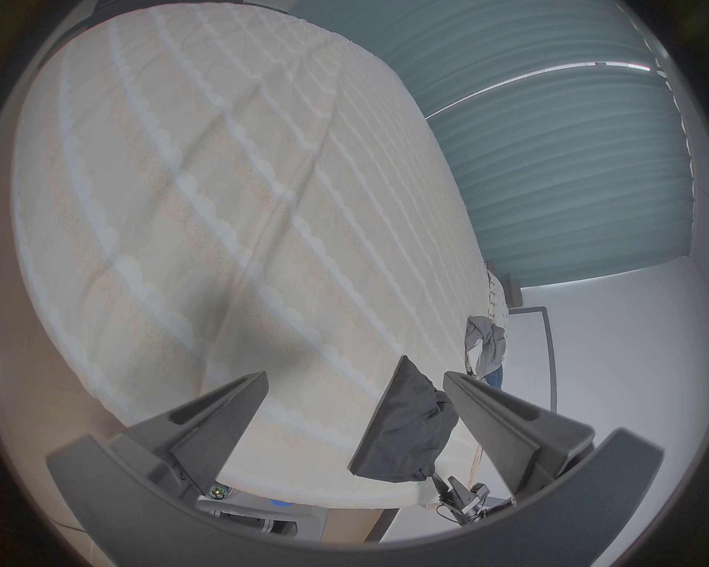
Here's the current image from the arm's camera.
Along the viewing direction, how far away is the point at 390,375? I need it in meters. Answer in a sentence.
The distance from the camera to the point at 390,375 is 0.271 meters.
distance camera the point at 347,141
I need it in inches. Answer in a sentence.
The point at 347,141 is at a depth of 10.7 inches.
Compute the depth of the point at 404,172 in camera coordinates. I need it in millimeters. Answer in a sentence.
The point at 404,172 appears at a camera distance of 414 millimeters.
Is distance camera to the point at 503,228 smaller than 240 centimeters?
yes
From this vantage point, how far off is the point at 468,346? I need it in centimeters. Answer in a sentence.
The camera sees the point at 468,346 at a depth of 58.1 centimeters.
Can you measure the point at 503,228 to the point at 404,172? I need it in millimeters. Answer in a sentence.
The 3D distance between the point at 503,228 and the point at 404,172 comes to 1437 millimeters.
